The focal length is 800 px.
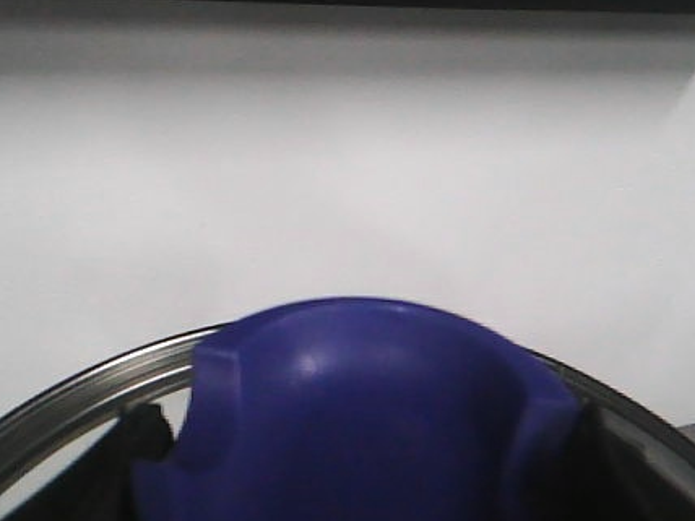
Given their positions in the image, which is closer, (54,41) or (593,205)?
(54,41)

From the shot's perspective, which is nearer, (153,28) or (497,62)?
(153,28)

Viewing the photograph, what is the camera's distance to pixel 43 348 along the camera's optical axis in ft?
1.166

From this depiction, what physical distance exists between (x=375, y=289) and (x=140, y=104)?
15.3cm

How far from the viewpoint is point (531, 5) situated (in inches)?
11.34

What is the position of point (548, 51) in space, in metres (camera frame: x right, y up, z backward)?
(0.095, 0.099, -0.373)

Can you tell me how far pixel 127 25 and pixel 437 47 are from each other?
0.436ft

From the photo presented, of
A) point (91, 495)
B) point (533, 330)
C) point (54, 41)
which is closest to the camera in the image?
point (91, 495)

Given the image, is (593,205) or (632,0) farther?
(593,205)

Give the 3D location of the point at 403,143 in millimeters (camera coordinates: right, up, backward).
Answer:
(26, 54, -370)

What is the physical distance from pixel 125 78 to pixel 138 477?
0.789 ft

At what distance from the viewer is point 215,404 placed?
0.113 metres

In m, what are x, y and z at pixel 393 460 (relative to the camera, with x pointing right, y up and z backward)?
(0.007, -0.029, -0.119)

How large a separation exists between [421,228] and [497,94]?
2.93 inches

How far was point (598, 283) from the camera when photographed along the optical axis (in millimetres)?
463

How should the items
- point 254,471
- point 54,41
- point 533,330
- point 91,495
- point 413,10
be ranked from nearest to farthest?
point 91,495
point 254,471
point 54,41
point 413,10
point 533,330

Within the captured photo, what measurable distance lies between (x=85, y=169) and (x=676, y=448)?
245mm

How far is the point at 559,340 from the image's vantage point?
475 millimetres

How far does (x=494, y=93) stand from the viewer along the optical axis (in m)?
0.375

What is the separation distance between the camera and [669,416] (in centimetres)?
55.4

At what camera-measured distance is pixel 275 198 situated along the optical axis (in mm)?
360

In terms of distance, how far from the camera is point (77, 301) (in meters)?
0.350

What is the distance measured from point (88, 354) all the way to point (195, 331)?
0.192 metres
